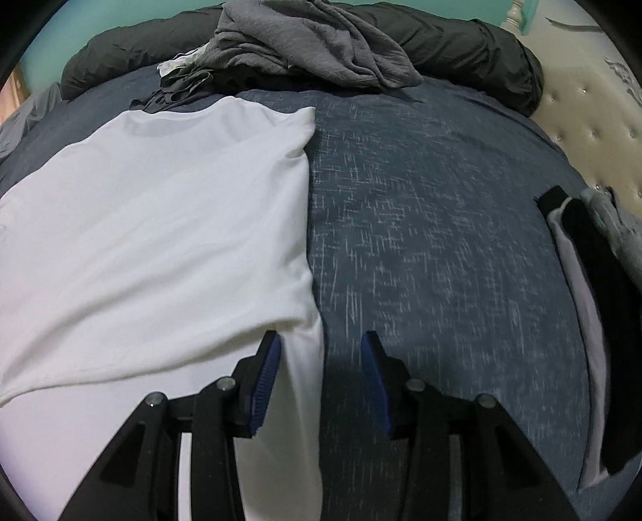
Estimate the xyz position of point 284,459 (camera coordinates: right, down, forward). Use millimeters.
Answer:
(-16, 82, 87)

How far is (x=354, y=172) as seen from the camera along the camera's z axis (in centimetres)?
18.3

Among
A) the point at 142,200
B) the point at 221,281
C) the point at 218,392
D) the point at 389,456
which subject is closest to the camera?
the point at 218,392

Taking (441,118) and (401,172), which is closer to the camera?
(401,172)

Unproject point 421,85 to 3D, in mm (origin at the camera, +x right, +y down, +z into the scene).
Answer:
(204, -381, 355)

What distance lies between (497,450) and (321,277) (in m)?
0.117

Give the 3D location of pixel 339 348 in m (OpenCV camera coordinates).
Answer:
(0.009, 0.036, 0.117)

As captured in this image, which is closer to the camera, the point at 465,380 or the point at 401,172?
the point at 465,380

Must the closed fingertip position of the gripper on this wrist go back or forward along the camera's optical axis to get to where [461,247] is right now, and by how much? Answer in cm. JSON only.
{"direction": "forward", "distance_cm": 2.4}

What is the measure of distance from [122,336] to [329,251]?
132mm

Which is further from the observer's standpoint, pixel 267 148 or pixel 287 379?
pixel 267 148

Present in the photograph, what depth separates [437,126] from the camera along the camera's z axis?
24.4 cm

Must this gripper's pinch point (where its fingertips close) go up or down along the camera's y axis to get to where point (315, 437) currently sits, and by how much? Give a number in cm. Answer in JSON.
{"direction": "down", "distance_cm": 3.7}

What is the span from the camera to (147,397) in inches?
2.48

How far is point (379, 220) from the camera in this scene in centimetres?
16.0

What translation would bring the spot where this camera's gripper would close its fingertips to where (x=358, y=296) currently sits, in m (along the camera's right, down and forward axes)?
(0.020, -0.025, 0.003)

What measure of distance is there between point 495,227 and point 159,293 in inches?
9.68

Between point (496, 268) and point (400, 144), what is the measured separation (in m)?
0.149

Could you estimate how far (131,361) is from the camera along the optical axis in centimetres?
9.6

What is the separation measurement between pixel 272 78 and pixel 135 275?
1.040 ft

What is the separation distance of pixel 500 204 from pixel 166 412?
0.907 ft

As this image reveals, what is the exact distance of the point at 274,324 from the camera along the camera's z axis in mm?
112

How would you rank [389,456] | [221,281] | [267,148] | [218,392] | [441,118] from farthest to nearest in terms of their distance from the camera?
[441,118], [267,148], [221,281], [389,456], [218,392]

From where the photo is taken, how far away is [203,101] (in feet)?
0.792

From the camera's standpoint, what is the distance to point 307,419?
9.7 centimetres

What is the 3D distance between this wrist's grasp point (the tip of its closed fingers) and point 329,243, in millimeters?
59

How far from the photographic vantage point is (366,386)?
0.358 feet
